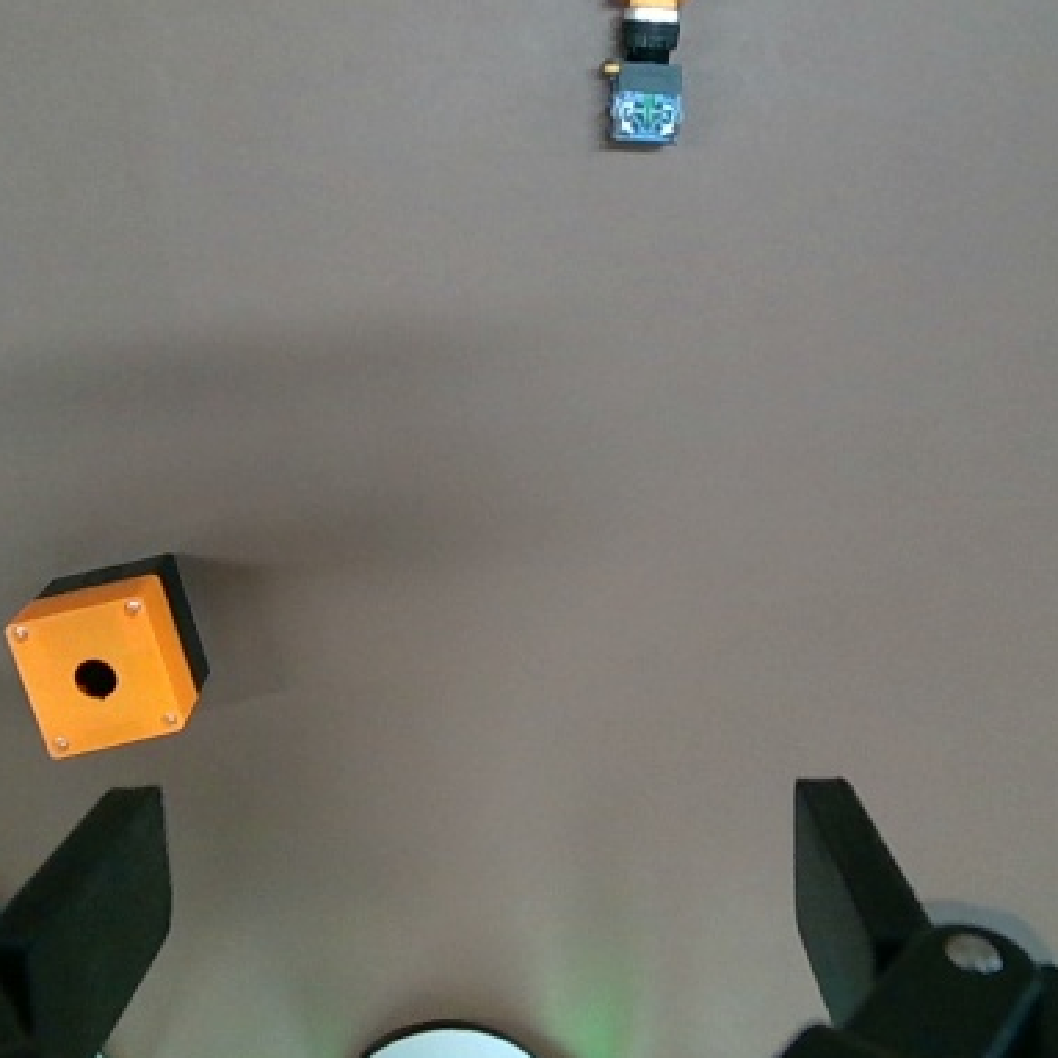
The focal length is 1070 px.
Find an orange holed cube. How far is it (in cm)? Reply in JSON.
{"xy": [111, 658], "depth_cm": 54.4}
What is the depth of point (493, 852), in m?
0.659
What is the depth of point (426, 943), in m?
0.671
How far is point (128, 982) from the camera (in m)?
0.136
